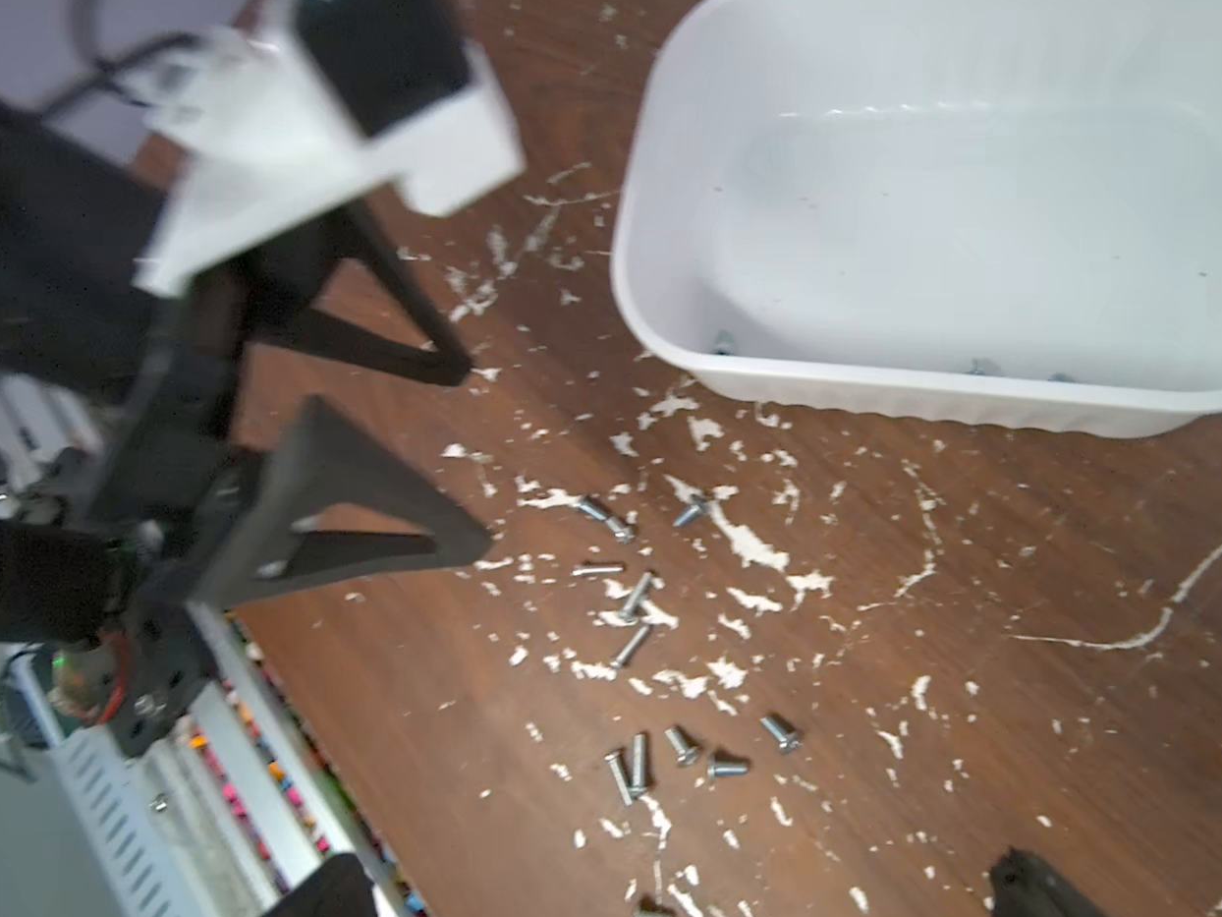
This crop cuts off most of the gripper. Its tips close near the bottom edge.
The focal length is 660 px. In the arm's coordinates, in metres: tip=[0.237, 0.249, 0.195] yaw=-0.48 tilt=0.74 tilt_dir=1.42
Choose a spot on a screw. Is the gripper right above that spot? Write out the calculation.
Screw: at (641, 739)
Going straight down, the gripper lands at: (807, 761)
Offset right in the picture ~ -0.071 m
Offset up in the picture ~ 0.007 m
Picture right, in the arm's axes = (cos(yaw), sin(yaw)) = (cos(-0.48), sin(-0.48)) = (0.887, -0.462)
Picture up, in the arm's axes = (-sin(yaw), cos(yaw)) = (0.462, 0.887)
Move = offset right * picture right + offset up * picture up = -0.071 * (0.887, -0.462) + 0.007 * (0.462, 0.887) = (-0.060, 0.039) m
Target = tip + move = (0.237, 0.249) + (-0.060, 0.039) = (0.177, 0.288) m
Length of the move = sqrt((-0.060)**2 + 0.039**2) = 0.072 m
Lined up (within 0.02 m)? 0.072 >= 0.02, so no
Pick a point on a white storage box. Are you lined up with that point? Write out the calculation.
White storage box: at (1008, 186)
Going straight down, the gripper lands at: (807, 761)
Offset right in the picture ~ 0.095 m
Offset up in the picture ~ 0.225 m
Picture right, in the arm's axes = (cos(yaw), sin(yaw)) = (cos(-0.48), sin(-0.48)) = (0.887, -0.462)
Picture up, in the arm's axes = (-sin(yaw), cos(yaw)) = (0.462, 0.887)
Move = offset right * picture right + offset up * picture up = 0.095 * (0.887, -0.462) + 0.225 * (0.462, 0.887) = (0.188, 0.156) m
Target = tip + move = (0.237, 0.249) + (0.188, 0.156) = (0.425, 0.405) m
Length of the move = sqrt(0.188**2 + 0.156**2) = 0.244 m
Lined up (within 0.02 m)? 0.244 >= 0.02, so no
